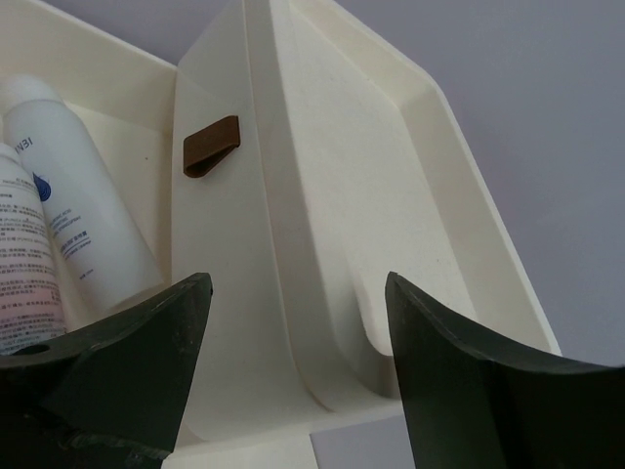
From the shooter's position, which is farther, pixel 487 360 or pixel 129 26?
pixel 129 26

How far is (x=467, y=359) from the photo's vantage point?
7.4 centimetres

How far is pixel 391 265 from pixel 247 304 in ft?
0.28

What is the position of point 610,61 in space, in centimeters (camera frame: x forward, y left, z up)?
(29.5, -23.2, 14.0)

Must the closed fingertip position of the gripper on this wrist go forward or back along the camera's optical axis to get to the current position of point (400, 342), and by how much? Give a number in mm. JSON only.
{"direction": "back", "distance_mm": 24}

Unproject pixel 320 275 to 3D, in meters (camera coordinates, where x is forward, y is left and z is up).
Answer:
(0.130, -0.003, -0.012)

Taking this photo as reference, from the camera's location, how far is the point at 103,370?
0.07 meters

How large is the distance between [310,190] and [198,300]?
0.193 feet

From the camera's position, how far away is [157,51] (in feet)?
1.66

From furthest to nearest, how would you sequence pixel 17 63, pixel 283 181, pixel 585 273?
pixel 585 273 > pixel 17 63 > pixel 283 181

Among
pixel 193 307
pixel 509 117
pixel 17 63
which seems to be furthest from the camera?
pixel 509 117

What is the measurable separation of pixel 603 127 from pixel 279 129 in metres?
0.28

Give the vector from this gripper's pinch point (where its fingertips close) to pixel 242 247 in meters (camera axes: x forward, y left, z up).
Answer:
(0.015, 0.024, 0.013)

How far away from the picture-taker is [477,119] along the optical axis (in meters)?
0.35

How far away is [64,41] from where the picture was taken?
0.791 ft

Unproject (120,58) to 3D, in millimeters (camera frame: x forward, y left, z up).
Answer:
(262, 133, 126)

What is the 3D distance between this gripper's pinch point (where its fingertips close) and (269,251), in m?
0.02

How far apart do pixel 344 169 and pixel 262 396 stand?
12.5 centimetres

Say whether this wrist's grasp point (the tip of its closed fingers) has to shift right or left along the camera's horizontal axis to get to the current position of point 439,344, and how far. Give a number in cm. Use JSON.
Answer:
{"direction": "right", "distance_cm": 3.6}

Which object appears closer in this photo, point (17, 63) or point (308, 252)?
point (308, 252)

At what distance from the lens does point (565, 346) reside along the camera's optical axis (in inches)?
11.66

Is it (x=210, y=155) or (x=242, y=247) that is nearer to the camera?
(x=242, y=247)

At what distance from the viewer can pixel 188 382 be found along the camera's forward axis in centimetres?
12.7

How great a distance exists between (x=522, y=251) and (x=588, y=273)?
0.05 m

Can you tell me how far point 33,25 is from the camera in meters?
0.23

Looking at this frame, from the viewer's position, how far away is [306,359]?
12.9cm

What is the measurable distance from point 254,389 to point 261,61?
0.506 feet
